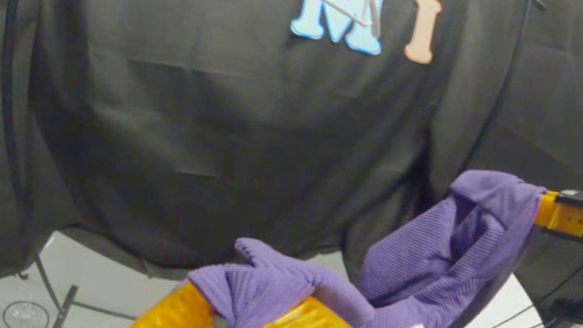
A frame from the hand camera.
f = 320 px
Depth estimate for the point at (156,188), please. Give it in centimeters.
102
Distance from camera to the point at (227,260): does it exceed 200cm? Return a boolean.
False
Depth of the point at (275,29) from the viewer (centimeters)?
93
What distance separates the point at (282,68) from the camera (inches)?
39
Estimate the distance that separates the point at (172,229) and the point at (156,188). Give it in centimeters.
20
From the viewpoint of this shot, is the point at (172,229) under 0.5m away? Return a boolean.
False
